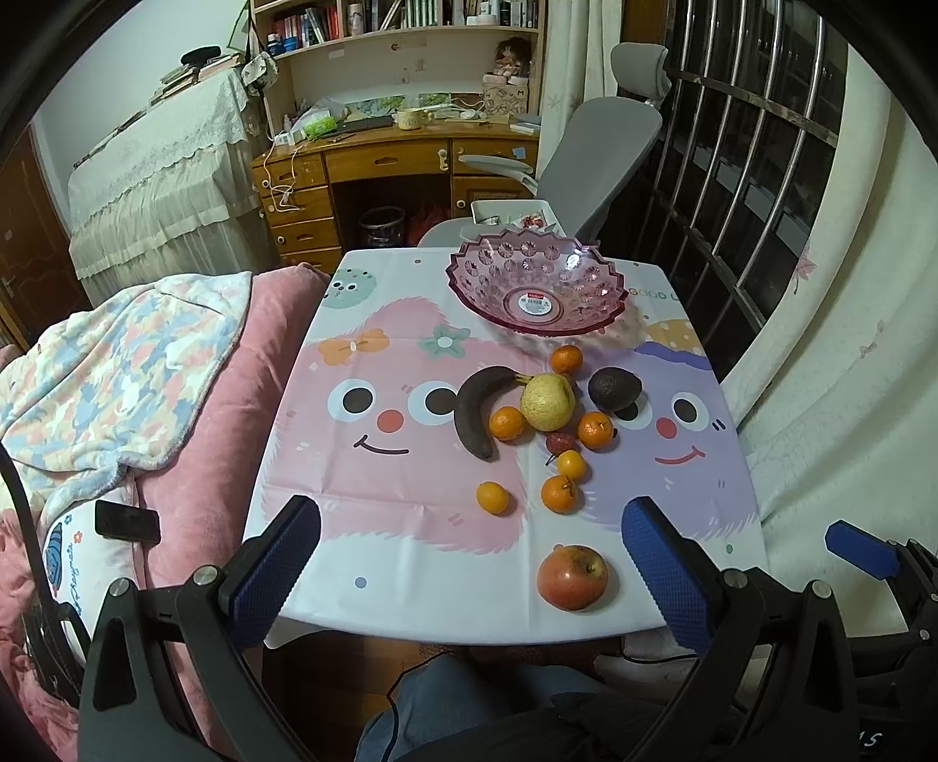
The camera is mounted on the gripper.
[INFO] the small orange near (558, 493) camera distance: 35.7 cm
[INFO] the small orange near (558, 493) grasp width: 3.9 cm
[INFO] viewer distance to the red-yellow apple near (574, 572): 28.9 cm
